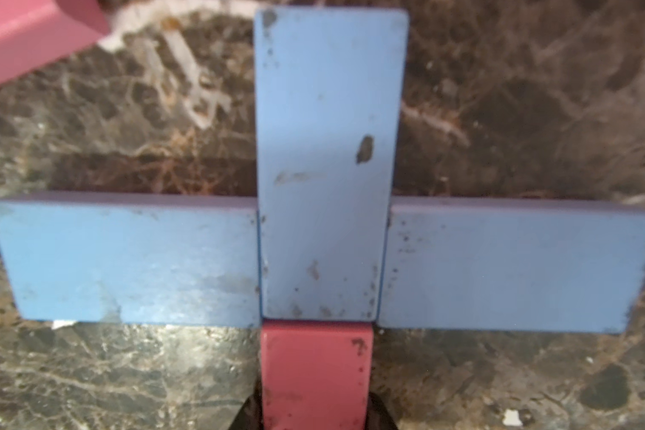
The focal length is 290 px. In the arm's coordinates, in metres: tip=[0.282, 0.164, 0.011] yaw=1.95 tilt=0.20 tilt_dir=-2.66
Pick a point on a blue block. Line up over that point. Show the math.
Blue block: pixel (314, 264)
Going straight down, the gripper lands at: (310, 407)
Error right in the image ~ 0.001 m
Error up in the image ~ 0.052 m
Image right, in the arm's axes = (cos(yaw), sin(yaw)) = (cos(1.95), sin(1.95)) = (-0.370, 0.929)
Image up, in the arm's axes = (-sin(yaw), cos(yaw)) = (-0.929, -0.370)
Move = error right * image right + error up * image up = 0.001 * (-0.370, 0.929) + 0.052 * (-0.929, -0.370) = (-0.049, -0.018) m
Target = tip + move = (0.282, 0.164) + (-0.049, -0.018) = (0.233, 0.146) m
Length of the move = sqrt((-0.049)**2 + (-0.018)**2) = 0.052 m
Lined up before moving (within 0.02 m)? 0.052 >= 0.02, so no
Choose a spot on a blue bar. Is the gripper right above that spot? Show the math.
Blue bar: pixel (130, 258)
Going straight down, the gripper lands at: (310, 407)
Error right in the image ~ -0.041 m
Error up in the image ~ 0.053 m
Image right, in the arm's axes = (cos(yaw), sin(yaw)) = (cos(1.95), sin(1.95)) = (-0.370, 0.929)
Image up, in the arm's axes = (-sin(yaw), cos(yaw)) = (-0.929, -0.370)
Move = error right * image right + error up * image up = -0.041 * (-0.370, 0.929) + 0.053 * (-0.929, -0.370) = (-0.034, -0.058) m
Target = tip + move = (0.282, 0.164) + (-0.034, -0.058) = (0.248, 0.106) m
Length of the move = sqrt((-0.034)**2 + (-0.058)**2) = 0.067 m
Lined up (within 0.02 m)? 0.067 >= 0.02, so no
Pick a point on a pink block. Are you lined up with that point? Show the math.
Pink block: pixel (317, 356)
Going straight down, the gripper lands at: (310, 407)
Error right in the image ~ 0.003 m
Error up in the image ~ 0.028 m
Image right, in the arm's axes = (cos(yaw), sin(yaw)) = (cos(1.95), sin(1.95)) = (-0.370, 0.929)
Image up, in the arm's axes = (-sin(yaw), cos(yaw)) = (-0.929, -0.370)
Move = error right * image right + error up * image up = 0.003 * (-0.370, 0.929) + 0.028 * (-0.929, -0.370) = (-0.027, -0.008) m
Target = tip + move = (0.282, 0.164) + (-0.027, -0.008) = (0.255, 0.156) m
Length of the move = sqrt((-0.027)**2 + (-0.008)**2) = 0.028 m
Lined up (within 0.02 m)? 0.028 >= 0.02, so no
